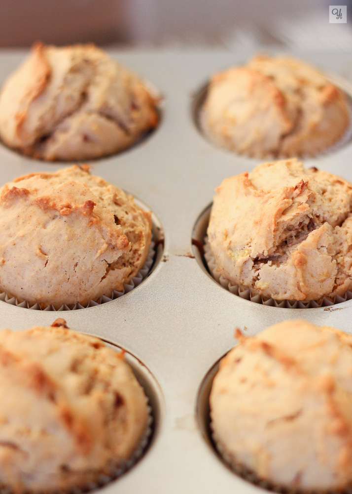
| the muffin near 274,108 depth value | 34.0 centimeters |
| the muffin near 274,108 measured length | 6.6 centimeters |
